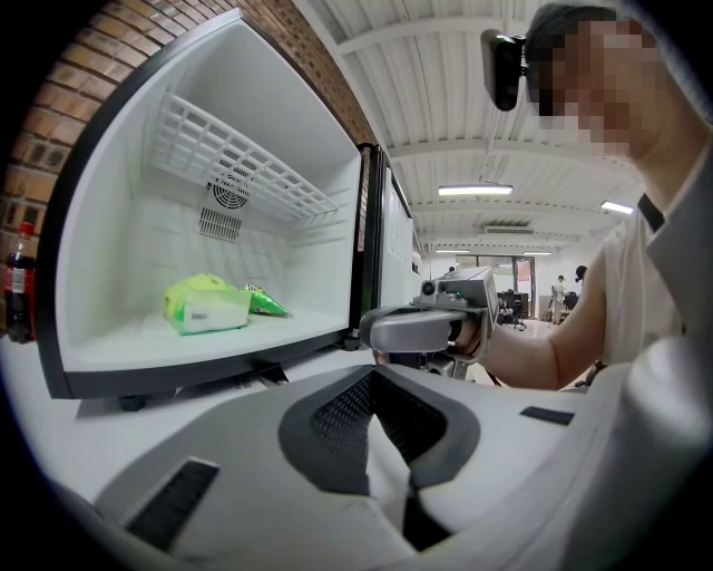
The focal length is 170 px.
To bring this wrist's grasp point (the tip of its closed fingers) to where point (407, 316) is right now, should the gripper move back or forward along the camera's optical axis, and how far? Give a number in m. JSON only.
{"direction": "forward", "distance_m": 0.026}

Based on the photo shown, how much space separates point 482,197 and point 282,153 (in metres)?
3.819

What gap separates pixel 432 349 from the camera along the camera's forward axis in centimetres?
13.4

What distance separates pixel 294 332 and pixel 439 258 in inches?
170.37

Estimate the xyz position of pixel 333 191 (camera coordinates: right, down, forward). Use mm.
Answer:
(-83, -217, 377)

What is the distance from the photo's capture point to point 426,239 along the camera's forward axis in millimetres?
4059

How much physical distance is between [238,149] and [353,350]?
1.287ft

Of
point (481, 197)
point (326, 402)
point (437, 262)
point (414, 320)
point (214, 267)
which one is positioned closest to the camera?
point (326, 402)

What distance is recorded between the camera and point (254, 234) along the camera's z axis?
1.115 feet

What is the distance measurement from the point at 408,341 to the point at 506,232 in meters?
4.927

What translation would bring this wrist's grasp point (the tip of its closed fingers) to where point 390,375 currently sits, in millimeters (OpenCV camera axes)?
(5, 2, -20)

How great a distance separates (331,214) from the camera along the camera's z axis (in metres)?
0.374

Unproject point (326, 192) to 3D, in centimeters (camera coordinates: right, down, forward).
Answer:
(-10.2, -21.9, 38.4)

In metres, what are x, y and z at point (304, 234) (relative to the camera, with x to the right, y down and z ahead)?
(-0.159, -0.115, 0.401)

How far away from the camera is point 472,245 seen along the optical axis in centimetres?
385.4

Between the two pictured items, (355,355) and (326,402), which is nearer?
(326,402)

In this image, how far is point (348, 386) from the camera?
7.7cm

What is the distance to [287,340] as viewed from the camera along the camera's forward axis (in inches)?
7.92

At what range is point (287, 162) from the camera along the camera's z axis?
343 millimetres

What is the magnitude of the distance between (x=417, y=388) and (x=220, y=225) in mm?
408

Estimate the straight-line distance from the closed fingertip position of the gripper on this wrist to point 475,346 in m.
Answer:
0.123

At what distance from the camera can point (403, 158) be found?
205.5 cm

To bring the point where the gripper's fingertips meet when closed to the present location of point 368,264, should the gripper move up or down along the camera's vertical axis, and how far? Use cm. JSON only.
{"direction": "up", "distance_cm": 8.5}

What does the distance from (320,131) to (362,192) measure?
0.164 metres

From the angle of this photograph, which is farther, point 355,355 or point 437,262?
point 437,262

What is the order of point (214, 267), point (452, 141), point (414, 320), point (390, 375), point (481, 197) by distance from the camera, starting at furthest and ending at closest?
point (481, 197) > point (452, 141) > point (214, 267) > point (414, 320) > point (390, 375)

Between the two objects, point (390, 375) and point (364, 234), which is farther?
point (364, 234)
